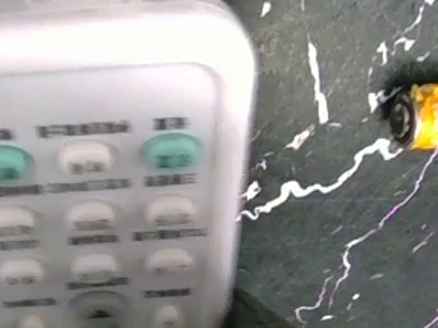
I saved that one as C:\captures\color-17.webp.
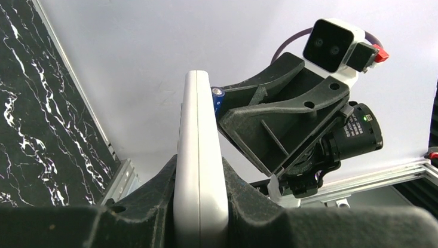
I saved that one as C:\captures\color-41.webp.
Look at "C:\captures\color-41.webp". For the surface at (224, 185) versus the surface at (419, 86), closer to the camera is the surface at (224, 185).
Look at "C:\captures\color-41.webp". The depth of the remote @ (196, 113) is 12.4 cm.
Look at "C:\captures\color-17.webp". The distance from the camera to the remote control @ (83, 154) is 9.6 cm.
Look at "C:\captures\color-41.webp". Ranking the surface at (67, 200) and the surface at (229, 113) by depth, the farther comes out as the surface at (67, 200).
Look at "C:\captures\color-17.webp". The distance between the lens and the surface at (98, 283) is 11.3 cm.
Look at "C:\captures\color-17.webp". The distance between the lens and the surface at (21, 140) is 9.2 cm.
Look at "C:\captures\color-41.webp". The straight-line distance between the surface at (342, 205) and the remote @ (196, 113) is 90.4 cm.
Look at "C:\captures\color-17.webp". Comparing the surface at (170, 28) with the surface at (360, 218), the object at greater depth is the surface at (360, 218).
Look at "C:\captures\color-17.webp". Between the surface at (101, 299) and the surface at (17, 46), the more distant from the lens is the surface at (101, 299).
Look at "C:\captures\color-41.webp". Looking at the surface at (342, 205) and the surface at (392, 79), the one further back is the surface at (342, 205).
